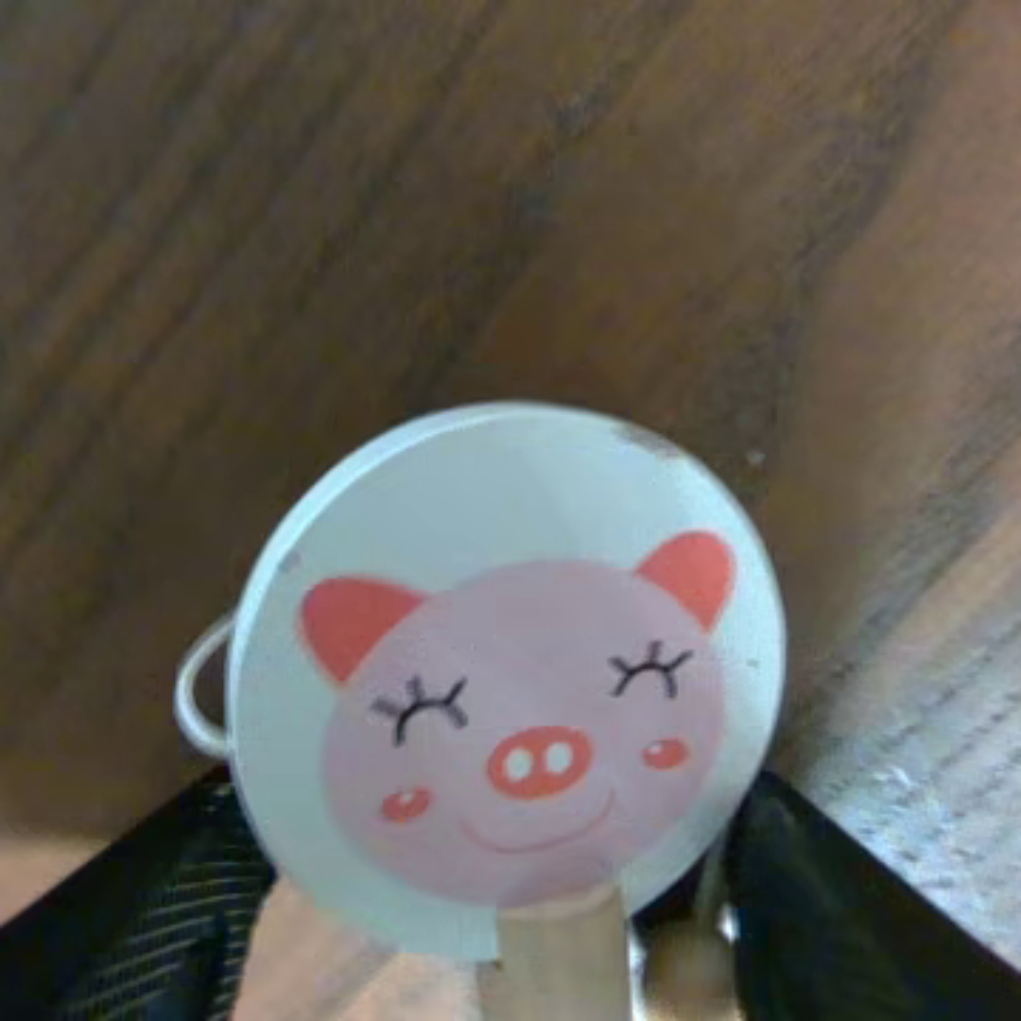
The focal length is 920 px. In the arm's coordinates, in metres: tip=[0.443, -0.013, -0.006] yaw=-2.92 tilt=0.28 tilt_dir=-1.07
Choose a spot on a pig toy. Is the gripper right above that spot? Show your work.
Pig toy: at (526, 727)
Spot straight below the gripper: (486, 844)
Gap right in the picture ~ 0.004 m
Gap up in the picture ~ 0.018 m
Picture right, in the arm's axes = (cos(yaw), sin(yaw)) = (cos(-2.92), sin(-2.92)) = (-0.976, -0.220)
Picture up, in the arm's axes = (-sin(yaw), cos(yaw)) = (0.220, -0.976)
Move = gap right * picture right + gap up * picture up = 0.004 * (-0.976, -0.220) + 0.018 * (0.220, -0.976) = (0.000, -0.018) m
Target = tip + move = (0.443, -0.013) + (0.000, -0.018) = (0.443, -0.031) m
Distance to move = sqrt(0.000**2 + (-0.018)**2) = 0.018 m
Lined up (within 0.02 m)? 0.018 < 0.02, so yes
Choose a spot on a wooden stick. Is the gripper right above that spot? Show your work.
Wooden stick: at (557, 979)
Spot straight below the gripper: (486, 844)
Gap right in the picture ~ 0.007 m
Gap up in the picture ~ -0.008 m
Picture right, in the arm's axes = (cos(yaw), sin(yaw)) = (cos(-2.92), sin(-2.92)) = (-0.976, -0.220)
Picture up, in the arm's axes = (-sin(yaw), cos(yaw)) = (0.220, -0.976)
Move = gap right * picture right + gap up * picture up = 0.007 * (-0.976, -0.220) + (-0.008) * (0.220, -0.976) = (-0.009, 0.006) m
Target = tip + move = (0.443, -0.013) + (-0.009, 0.006) = (0.434, -0.007) m
Distance to move = sqrt((-0.009)**2 + 0.006**2) = 0.011 m
Lined up (within 0.02 m)? 0.011 < 0.02, so yes
